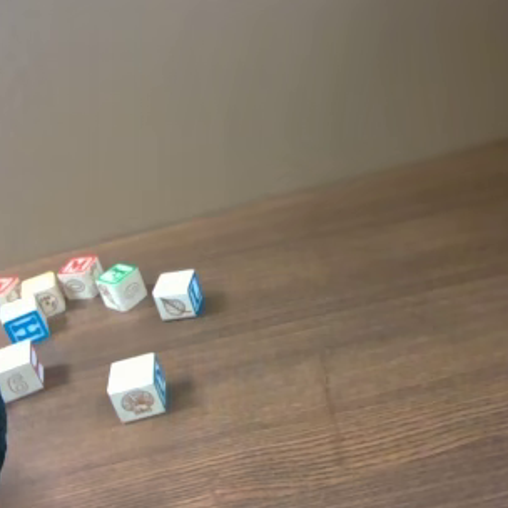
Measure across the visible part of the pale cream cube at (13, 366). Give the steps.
Physical size ≈ 3.7 cm
Edge pixels: (6, 348), (24, 395)
Size in the image = √((24 − 6)² + (395 − 348)²) = 50 px
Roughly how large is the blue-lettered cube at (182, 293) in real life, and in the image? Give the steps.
Physical size ≈ 3.8 cm
Edge pixels: (155, 298), (201, 291)
Size in the image = √((201 − 155)² + (298 − 291)²) = 47 px
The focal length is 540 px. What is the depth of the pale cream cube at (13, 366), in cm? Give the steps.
Distance from the camera = focal length × physical size ÷ size in the image = 540 × 3.7 ÷ 50 = 40.0 cm
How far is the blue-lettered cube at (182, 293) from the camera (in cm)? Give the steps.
Distance from the camera = focal length × physical size ÷ size in the image = 540 × 3.8 ÷ 47 = 43.7 cm
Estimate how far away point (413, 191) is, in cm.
57.9
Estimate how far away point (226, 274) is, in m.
0.505
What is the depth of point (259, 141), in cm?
60.9
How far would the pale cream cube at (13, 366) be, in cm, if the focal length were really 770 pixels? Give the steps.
Distance from the camera = focal length × physical size ÷ size in the image = 770 × 3.7 ÷ 50 = 57.0 cm
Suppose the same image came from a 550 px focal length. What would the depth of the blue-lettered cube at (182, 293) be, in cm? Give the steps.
Distance from the camera = focal length × physical size ÷ size in the image = 550 × 3.8 ÷ 47 = 44.5 cm
